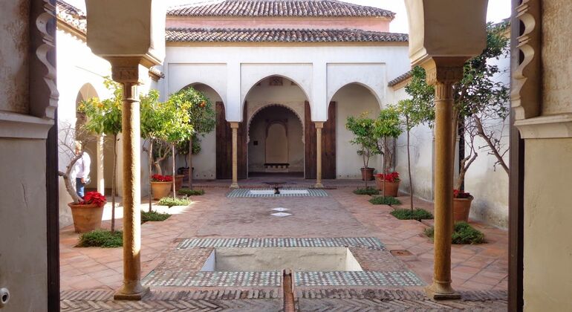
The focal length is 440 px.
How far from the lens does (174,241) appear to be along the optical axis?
23.7 feet

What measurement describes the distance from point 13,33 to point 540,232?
3.57 meters

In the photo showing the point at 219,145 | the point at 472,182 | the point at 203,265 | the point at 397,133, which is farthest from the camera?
the point at 219,145

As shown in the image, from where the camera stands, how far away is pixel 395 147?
16000 mm

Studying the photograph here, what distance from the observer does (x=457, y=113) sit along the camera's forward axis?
7508mm

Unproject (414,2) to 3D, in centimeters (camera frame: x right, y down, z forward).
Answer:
(137, -163, 465)

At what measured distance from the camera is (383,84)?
53.3ft

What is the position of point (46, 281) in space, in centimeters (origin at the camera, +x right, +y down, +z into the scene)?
(-166, 87, 304)

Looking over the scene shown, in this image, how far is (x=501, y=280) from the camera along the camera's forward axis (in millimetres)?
5078

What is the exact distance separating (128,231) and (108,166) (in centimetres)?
1009

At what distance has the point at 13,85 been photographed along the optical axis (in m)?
2.71

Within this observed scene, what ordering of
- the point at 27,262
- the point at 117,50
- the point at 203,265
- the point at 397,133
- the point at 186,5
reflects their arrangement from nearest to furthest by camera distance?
the point at 27,262 → the point at 117,50 → the point at 203,265 → the point at 397,133 → the point at 186,5

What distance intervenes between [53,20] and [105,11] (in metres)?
1.30

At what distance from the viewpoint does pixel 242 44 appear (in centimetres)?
1602

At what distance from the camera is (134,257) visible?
14.9 ft

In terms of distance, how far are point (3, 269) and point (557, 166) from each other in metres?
3.34

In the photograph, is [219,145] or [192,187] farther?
[219,145]

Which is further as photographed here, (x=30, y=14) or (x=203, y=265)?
(x=203, y=265)

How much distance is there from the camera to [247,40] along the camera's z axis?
1585 cm

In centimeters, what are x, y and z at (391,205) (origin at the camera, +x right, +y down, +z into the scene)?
(274, 129, 1143)

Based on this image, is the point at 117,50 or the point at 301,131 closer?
the point at 117,50

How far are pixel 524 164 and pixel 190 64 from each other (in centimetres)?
1439

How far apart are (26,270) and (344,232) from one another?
19.6 ft
